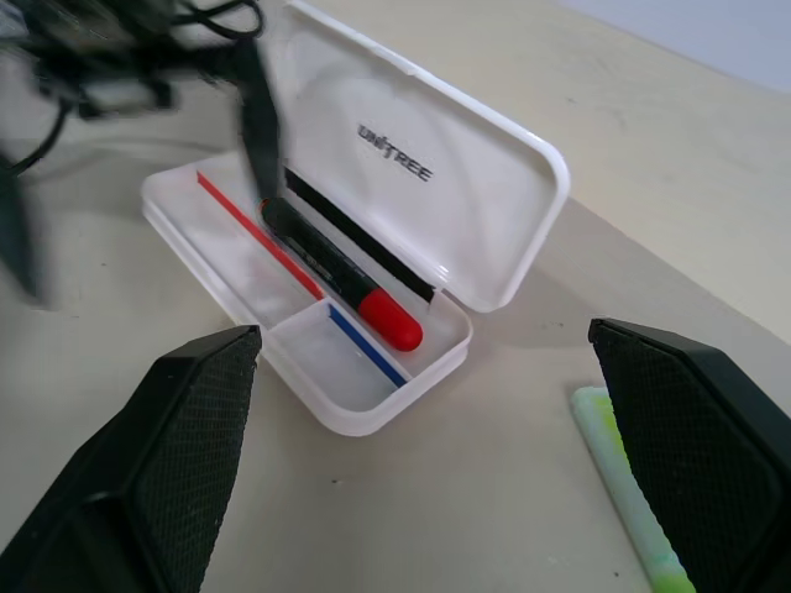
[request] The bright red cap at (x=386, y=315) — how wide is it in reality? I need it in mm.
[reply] 18mm
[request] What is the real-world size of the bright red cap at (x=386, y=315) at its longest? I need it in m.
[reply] 0.037m
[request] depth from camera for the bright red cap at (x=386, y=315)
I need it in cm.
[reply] 25.2cm
